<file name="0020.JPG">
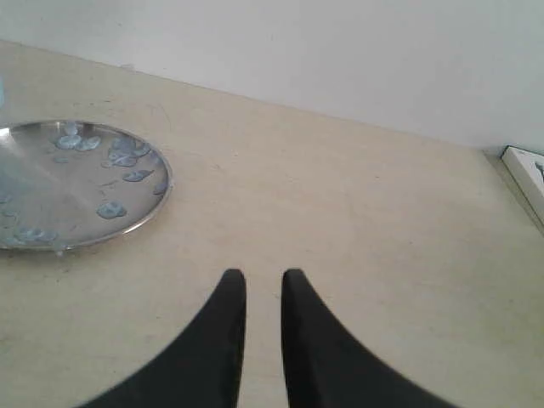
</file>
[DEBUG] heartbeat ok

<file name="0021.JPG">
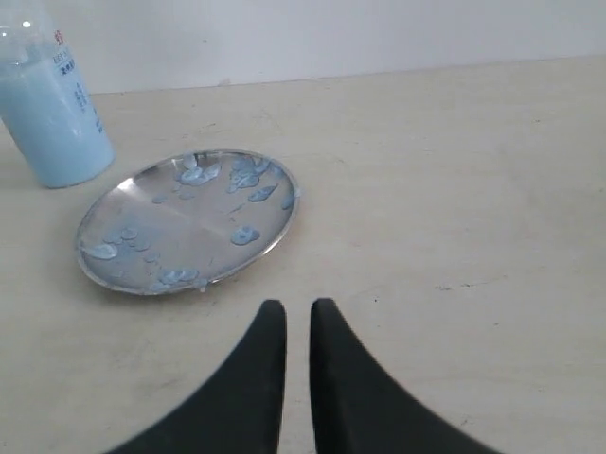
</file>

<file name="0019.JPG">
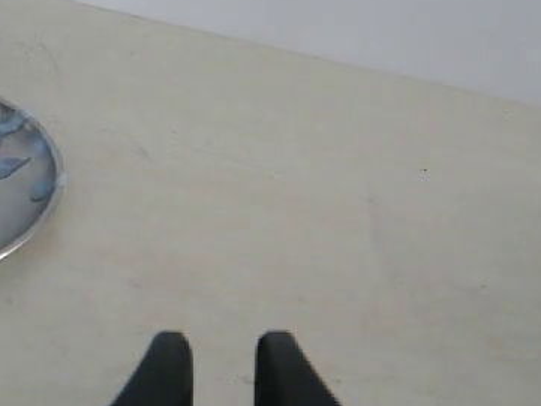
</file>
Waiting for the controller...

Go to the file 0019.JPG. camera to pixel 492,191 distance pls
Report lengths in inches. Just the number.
22
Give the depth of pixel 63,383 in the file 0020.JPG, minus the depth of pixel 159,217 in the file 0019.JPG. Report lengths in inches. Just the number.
-7
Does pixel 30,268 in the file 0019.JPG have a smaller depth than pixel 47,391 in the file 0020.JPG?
No.
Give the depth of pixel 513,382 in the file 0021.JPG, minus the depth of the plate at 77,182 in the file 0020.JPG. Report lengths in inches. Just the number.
-5
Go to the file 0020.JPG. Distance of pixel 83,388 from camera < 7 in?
No.
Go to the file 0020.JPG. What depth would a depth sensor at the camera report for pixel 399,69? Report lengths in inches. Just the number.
25
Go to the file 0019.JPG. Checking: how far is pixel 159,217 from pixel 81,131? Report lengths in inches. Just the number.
4
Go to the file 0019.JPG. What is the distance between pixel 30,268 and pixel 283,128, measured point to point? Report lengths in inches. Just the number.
9
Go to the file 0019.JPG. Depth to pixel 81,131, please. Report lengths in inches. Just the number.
19
